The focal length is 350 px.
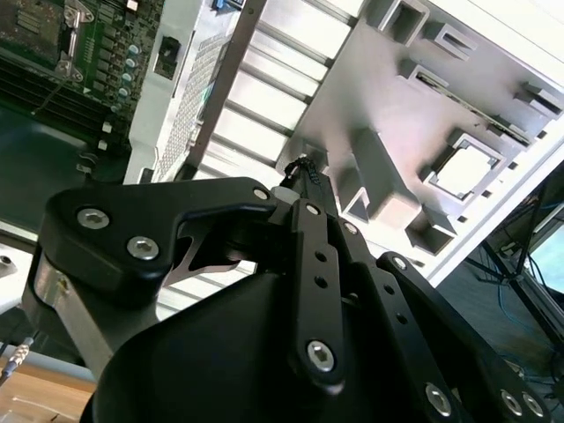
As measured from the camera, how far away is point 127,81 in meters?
0.325

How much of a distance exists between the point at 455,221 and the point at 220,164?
0.942 feet

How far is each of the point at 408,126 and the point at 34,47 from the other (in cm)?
36.1

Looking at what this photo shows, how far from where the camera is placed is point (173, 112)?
20.3cm

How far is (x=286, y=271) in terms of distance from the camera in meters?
0.096

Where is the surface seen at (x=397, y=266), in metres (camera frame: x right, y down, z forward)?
(0.040, 0.020, 0.119)

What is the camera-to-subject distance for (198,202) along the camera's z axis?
0.099 m

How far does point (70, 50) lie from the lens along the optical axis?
30.8 cm

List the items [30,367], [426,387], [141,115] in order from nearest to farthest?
[426,387] < [141,115] < [30,367]

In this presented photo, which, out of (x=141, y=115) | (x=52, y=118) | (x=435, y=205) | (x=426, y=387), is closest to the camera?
(x=426, y=387)

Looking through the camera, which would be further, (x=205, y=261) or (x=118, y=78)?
(x=118, y=78)

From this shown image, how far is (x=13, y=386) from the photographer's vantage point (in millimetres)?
854

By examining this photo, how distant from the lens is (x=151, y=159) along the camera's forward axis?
0.714 feet

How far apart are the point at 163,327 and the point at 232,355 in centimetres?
1.4

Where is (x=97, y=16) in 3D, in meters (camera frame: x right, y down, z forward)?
(-0.159, -0.167, 0.299)

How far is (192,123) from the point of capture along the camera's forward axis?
30.2 centimetres

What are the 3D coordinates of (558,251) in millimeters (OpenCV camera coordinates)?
(1041, 161, 1295)

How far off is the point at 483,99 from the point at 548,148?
0.335 ft

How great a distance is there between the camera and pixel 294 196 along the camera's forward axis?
141mm

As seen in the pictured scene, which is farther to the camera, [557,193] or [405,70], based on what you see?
[557,193]

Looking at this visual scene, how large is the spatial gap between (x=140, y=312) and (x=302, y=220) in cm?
5.6

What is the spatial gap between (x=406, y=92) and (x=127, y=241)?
0.327m
